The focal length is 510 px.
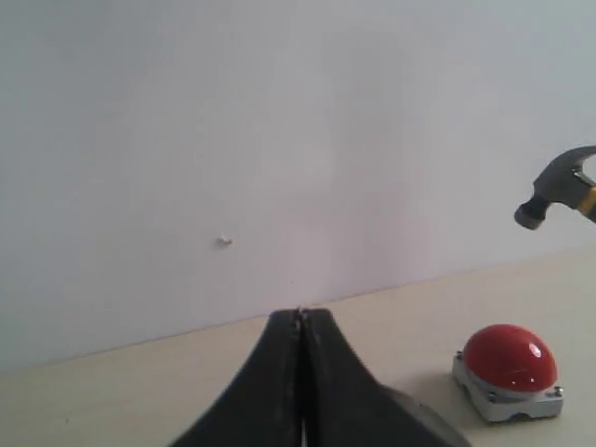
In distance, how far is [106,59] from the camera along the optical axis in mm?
538

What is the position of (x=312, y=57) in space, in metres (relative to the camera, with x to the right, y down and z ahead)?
(0.017, -0.199, 0.611)

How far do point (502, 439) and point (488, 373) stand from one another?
0.061 m

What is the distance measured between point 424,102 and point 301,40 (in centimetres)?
19.4

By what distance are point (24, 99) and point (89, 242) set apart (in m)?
0.172

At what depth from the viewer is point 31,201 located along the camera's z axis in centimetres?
56.9

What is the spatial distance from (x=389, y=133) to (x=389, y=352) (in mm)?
282

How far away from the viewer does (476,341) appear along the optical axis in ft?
1.792

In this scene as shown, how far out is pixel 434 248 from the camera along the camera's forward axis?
787 millimetres

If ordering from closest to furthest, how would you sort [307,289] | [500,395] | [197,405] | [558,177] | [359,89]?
1. [558,177]
2. [500,395]
3. [197,405]
4. [359,89]
5. [307,289]

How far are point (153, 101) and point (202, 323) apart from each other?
0.997ft

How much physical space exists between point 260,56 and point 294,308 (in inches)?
13.81

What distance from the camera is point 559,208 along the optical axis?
84.1 cm

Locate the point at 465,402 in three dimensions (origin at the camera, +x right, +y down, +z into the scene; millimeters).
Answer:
(178, 190, 558)

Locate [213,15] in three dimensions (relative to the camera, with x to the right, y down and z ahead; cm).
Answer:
(-9.2, -22.6, 55.6)

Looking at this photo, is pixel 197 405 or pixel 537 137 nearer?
pixel 197 405

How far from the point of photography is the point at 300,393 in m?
0.097

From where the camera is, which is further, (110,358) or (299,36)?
(110,358)

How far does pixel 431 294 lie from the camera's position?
76.3cm

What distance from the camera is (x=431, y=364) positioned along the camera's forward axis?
0.617m

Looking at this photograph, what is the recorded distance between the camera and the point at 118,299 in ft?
2.129

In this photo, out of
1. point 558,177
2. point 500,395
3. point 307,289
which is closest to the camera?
point 558,177
